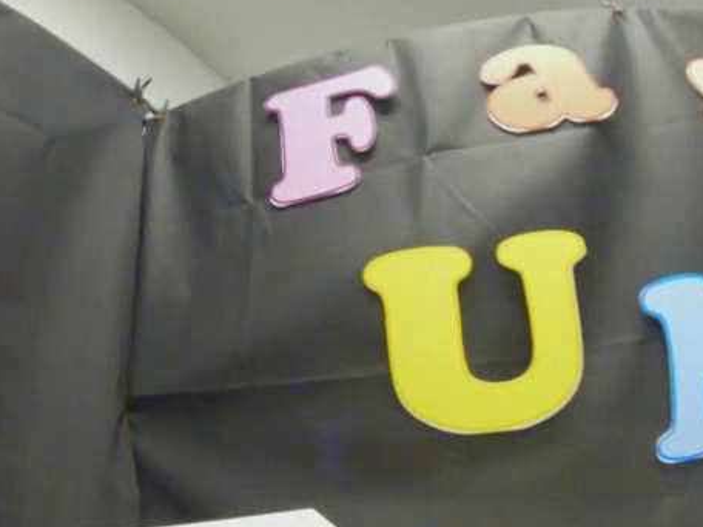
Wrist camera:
Prompt: I want to know how far the surface at column 213, row 34 is from the camera. No need to be exact.
Response: 251 centimeters

Prompt: I want to know how far the surface at column 617, row 45 is from the camera. No need to be exact.
Response: 85 centimeters

Prompt: I want to know how far the surface at column 326, row 328 is from the camera. No need to be exact.
Response: 85 centimeters

Prompt: I want to know how far the surface at column 529, row 436 is from the camera. No need to be exact.
Response: 67 centimeters

Prompt: I want to know how far the surface at column 586, row 498 is from the camera. No need to be exact.
Response: 61 centimeters

Prompt: I want to know how far the surface at column 336, row 492 is from the camera. No need to be exact.
Response: 73 centimeters

